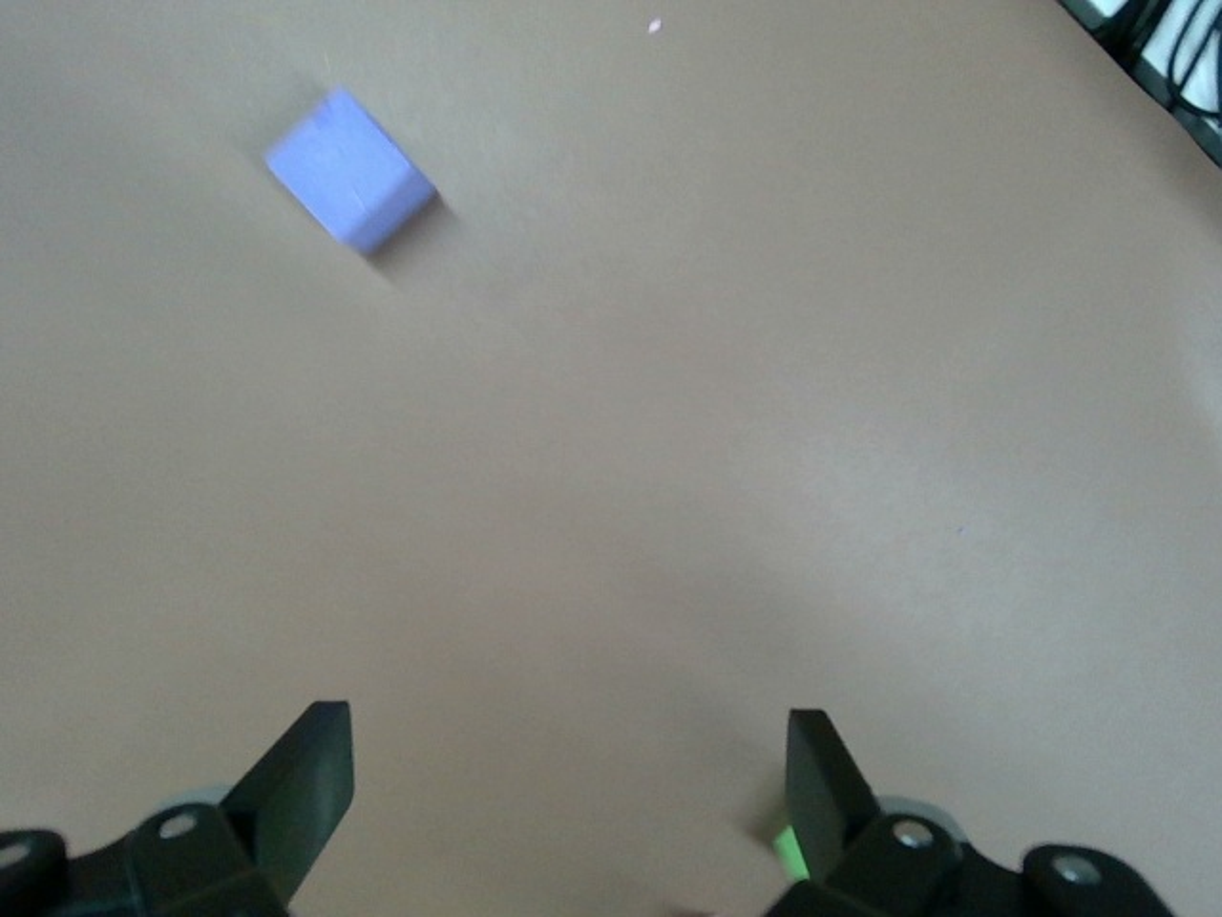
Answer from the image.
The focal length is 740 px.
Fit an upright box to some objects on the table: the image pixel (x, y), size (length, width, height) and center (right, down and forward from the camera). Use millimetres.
1. blue cube: [338, 163], [71, 62, 60], [-151, -168, 447] mm

